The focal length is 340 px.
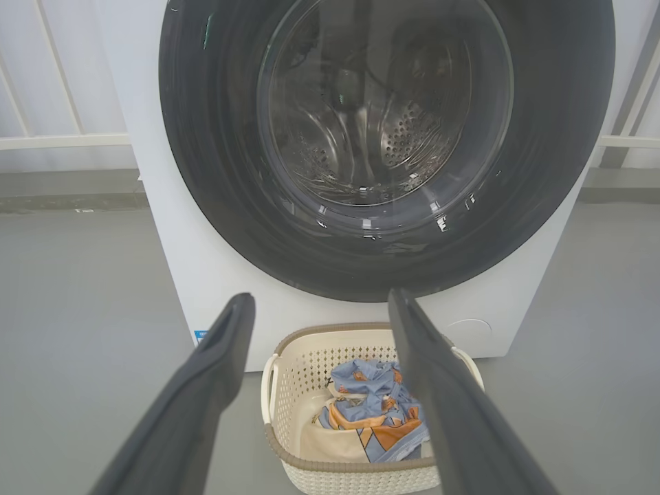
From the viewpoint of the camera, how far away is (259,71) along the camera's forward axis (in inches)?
13.82

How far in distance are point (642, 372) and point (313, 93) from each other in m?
0.775

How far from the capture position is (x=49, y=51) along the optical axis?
2.858 feet

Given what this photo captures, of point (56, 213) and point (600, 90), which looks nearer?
point (600, 90)

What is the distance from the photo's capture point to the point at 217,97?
0.344 metres

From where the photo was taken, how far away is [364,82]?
398 millimetres

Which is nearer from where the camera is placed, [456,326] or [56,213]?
[456,326]

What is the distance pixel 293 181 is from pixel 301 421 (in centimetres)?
36.5

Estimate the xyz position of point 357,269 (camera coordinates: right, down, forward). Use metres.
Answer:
(0.037, 0.030, 0.453)

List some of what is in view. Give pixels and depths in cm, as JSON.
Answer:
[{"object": "door", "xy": [551, 171], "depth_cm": 38.7}]

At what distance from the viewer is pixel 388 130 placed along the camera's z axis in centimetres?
43.9

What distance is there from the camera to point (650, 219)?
1.164 m

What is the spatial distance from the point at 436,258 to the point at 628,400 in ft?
1.560

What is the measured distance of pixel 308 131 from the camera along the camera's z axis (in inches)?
16.77

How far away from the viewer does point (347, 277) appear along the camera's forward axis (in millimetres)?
456

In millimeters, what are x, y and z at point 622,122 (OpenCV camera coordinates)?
(1138, -486, 1276)

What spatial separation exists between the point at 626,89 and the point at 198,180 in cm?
160.2

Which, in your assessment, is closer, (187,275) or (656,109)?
(187,275)
